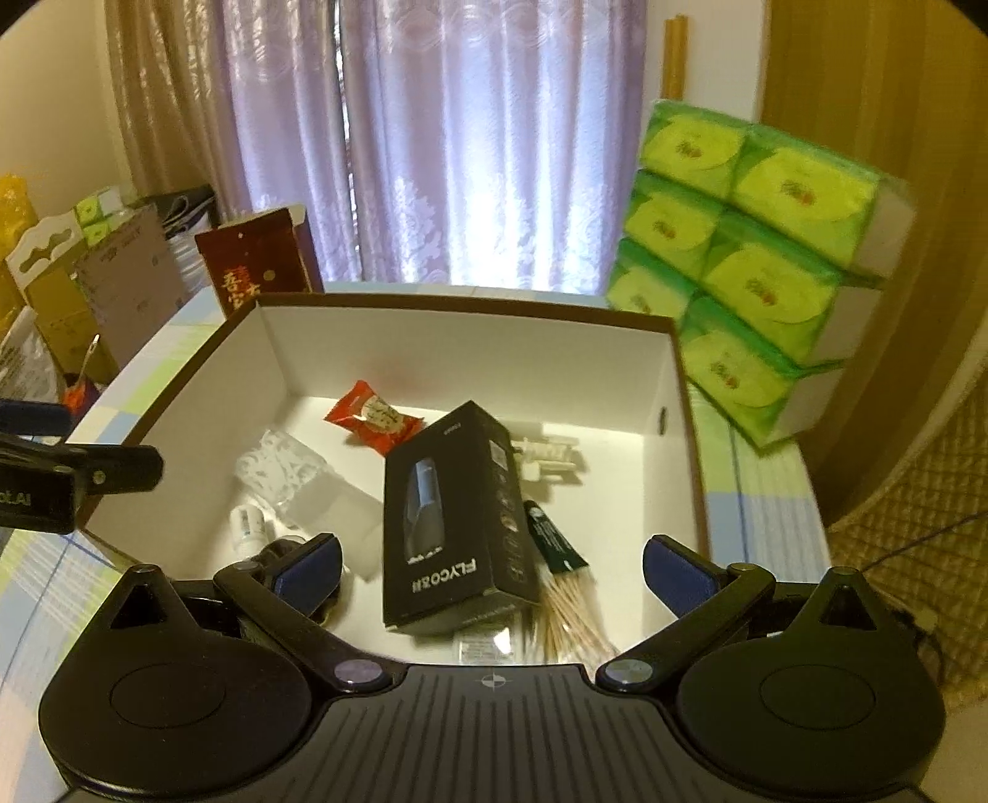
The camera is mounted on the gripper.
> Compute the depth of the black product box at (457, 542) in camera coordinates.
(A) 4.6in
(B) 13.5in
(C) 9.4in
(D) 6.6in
C
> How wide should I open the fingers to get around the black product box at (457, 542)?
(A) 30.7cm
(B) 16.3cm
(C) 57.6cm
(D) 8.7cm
D
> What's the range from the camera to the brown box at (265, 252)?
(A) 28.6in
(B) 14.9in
B
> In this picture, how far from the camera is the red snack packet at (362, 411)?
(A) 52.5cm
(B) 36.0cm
B
